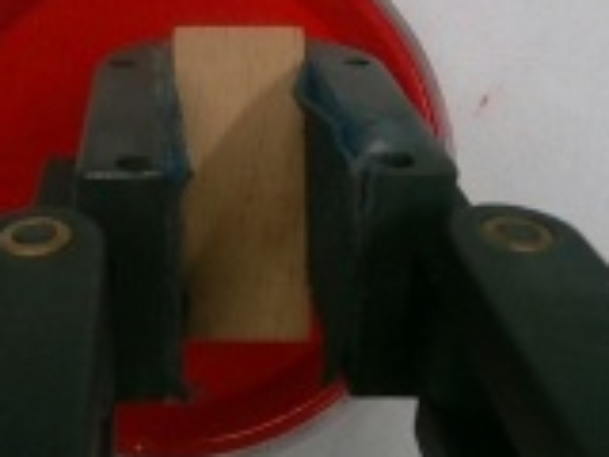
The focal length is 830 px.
<question>Quick sanity check: the point at (607, 70) more than 20 cm out from the camera? (Y/N)</question>
<answer>N.</answer>
<question>Estimate the camera's range to the point at (245, 9).</question>
<answer>11.5 cm.</answer>
<question>How much farther into the scene does the point at (222, 428) lie than the point at (123, 177)?</question>
<answer>3.6 cm.</answer>
<question>The point at (561, 329) or the point at (588, 177), farther from camera?</question>
<answer>The point at (588, 177).</answer>
<question>How far is the point at (241, 344) from where the picture was taken?</question>
<answer>11.4 cm.</answer>
